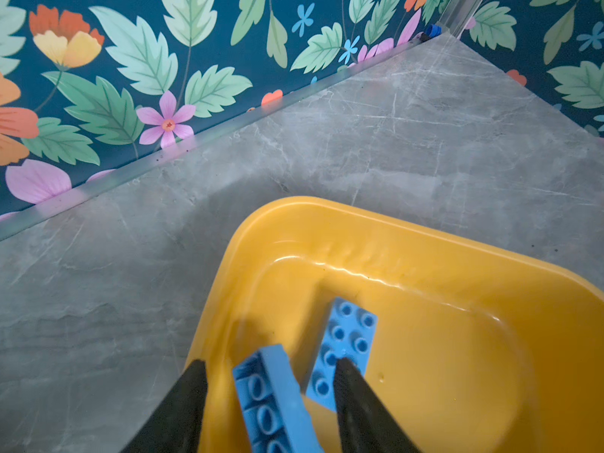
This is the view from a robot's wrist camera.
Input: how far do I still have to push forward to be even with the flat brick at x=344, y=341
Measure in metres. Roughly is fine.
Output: 0.05 metres
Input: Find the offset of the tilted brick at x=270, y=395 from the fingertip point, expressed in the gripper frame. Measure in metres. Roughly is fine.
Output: 0.00 metres left, 0.05 metres down and 0.02 metres forward
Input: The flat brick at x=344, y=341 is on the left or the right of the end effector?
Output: right
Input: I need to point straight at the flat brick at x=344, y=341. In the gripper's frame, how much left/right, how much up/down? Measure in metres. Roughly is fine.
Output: 0.05 metres right and 0.05 metres down
